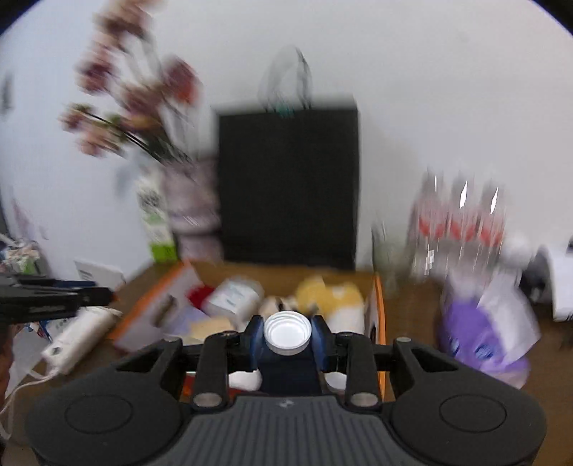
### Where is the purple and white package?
It is on the table, to the right of the open box of items.

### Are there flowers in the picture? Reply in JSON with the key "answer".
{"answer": "yes"}

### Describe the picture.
A black gripper faces a dark table with an open box of assorted items, a vase of flowers, clear bottles and a purple and white package against a white wall.

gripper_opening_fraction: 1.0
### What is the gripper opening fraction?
The gripper opening fraction is 1.0.

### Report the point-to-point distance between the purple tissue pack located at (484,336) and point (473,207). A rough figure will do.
I get 26 centimetres.

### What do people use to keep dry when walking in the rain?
An umbrella or raincoat

